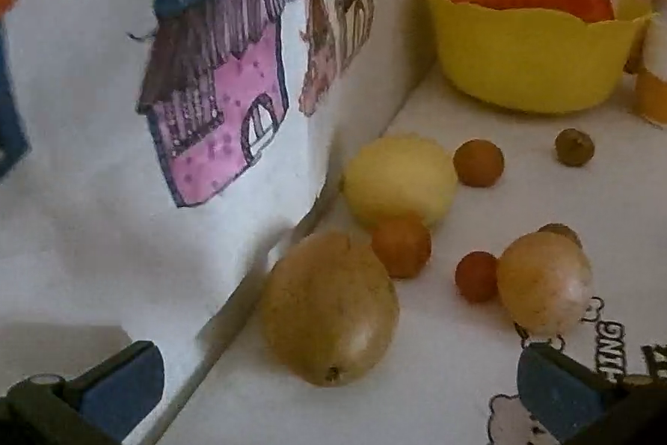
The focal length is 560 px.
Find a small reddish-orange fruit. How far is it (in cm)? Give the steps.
Location: (478, 268)
Endpoints: (475, 251), (475, 303)
Size in the image = 303 - 251 = 52 px
Physical size ≈ 2.5 cm
Distance from the camera = focal length · physical size / size in the image = 560 · 2.5 / 52 = 26.9 cm
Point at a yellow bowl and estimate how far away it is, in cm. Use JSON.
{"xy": [529, 59], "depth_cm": 39.2}
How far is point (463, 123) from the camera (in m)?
0.44
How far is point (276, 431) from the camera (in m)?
0.20
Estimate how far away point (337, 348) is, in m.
0.20
